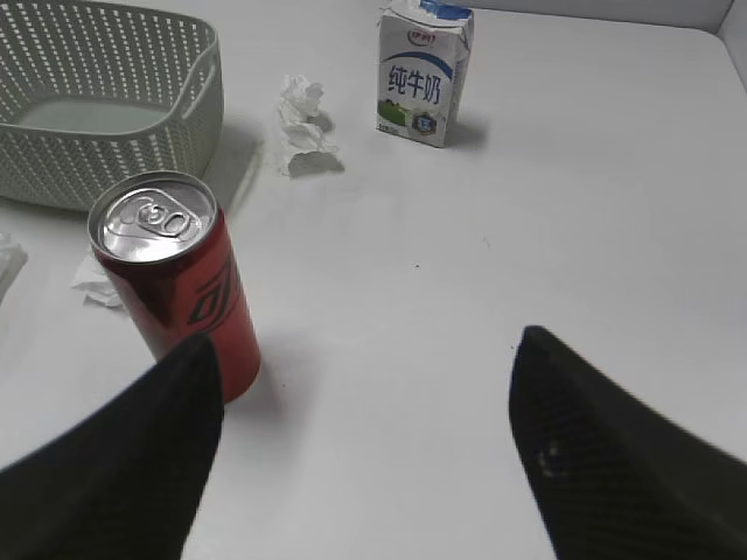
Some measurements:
[request] Measuring sideways from the cola, which edge of the frame, left or right, could a ruler reach only in the longest distance?
[reply] right
[request] Seen from the camera, would moving leftward make the gripper's sideways miss of the cola worse?
[reply] no
